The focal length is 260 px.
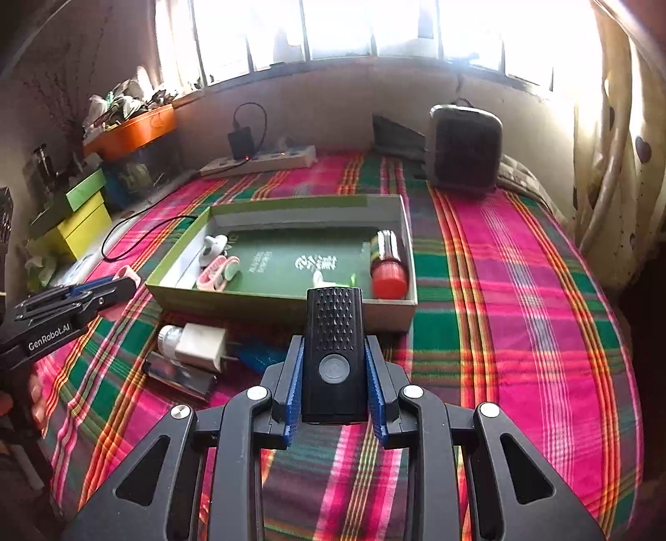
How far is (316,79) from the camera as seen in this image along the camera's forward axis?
42.2 centimetres

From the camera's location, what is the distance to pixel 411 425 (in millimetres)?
68

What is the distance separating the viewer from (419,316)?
0.198 m

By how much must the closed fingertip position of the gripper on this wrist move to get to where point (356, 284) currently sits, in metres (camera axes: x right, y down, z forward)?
(0.022, -0.032, 0.097)

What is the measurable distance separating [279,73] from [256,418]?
0.618 m

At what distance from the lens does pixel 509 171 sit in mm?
362

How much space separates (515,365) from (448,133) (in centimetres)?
30.5

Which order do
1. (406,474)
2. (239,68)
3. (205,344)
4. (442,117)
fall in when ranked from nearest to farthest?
(406,474)
(205,344)
(442,117)
(239,68)

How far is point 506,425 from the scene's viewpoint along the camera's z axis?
0.181 ft

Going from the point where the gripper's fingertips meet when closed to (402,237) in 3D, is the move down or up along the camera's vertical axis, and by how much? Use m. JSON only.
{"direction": "up", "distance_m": 0.078}

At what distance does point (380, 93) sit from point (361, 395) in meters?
0.545

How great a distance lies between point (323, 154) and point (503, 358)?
510mm

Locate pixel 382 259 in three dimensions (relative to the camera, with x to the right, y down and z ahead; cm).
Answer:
(4.1, -1.7, 20.4)

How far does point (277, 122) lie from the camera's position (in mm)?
502

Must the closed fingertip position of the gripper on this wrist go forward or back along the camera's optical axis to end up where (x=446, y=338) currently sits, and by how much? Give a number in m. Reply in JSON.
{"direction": "forward", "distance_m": 0.051}

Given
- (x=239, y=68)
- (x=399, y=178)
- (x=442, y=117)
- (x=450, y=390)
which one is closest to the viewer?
(x=450, y=390)

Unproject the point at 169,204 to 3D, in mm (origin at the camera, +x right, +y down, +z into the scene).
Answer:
(-335, -157, 439)

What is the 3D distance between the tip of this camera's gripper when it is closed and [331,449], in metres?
0.068

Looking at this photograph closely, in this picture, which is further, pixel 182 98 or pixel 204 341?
pixel 182 98

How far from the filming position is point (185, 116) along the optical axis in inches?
19.86

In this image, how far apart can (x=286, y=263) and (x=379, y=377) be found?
18.7 centimetres

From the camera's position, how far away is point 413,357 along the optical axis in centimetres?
17.2

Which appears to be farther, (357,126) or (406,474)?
(357,126)

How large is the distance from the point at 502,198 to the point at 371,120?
310 mm

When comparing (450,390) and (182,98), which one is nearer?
(450,390)

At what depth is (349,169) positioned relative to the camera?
43.7cm

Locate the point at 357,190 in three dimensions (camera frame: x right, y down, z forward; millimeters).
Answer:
(39, -131, 357)
